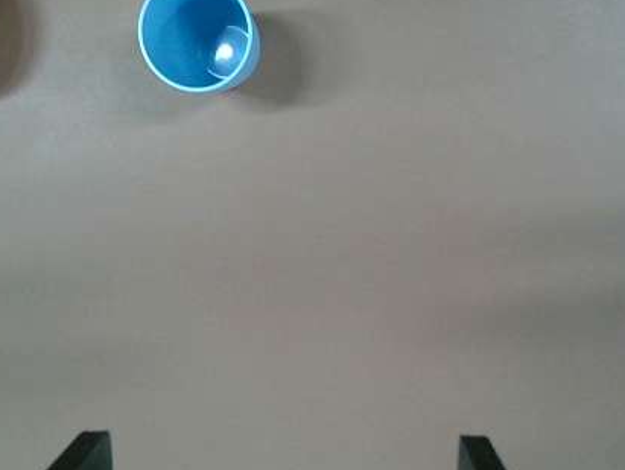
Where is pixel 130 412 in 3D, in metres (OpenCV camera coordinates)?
(-0.178, 0.174, 0.578)

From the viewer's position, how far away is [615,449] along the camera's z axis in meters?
0.551

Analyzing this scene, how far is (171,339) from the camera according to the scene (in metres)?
0.559

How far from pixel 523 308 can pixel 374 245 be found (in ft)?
0.485

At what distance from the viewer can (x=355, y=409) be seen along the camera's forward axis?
22.08 inches

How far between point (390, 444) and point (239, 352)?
0.171m

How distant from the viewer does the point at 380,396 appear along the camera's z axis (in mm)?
556

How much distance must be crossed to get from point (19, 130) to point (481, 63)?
1.341ft

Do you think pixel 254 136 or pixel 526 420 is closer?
pixel 254 136

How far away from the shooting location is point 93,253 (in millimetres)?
547

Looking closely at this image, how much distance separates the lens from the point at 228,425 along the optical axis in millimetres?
573

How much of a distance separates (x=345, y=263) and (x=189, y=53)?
22.2 centimetres

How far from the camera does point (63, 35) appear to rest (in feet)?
1.674

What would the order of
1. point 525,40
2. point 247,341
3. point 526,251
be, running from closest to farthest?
point 525,40
point 526,251
point 247,341

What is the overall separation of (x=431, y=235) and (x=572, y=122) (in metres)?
0.153

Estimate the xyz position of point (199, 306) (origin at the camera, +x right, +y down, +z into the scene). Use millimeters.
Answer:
(-104, 66, 550)

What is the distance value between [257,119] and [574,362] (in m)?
0.364

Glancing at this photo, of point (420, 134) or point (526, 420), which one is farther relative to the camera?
point (526, 420)

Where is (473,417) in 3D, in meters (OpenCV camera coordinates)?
(0.154, 0.174, 0.554)

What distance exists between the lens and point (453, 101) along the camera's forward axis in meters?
0.498

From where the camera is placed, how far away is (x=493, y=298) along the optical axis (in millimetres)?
530

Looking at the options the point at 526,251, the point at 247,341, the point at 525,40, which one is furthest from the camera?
the point at 247,341

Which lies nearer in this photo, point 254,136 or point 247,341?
point 254,136
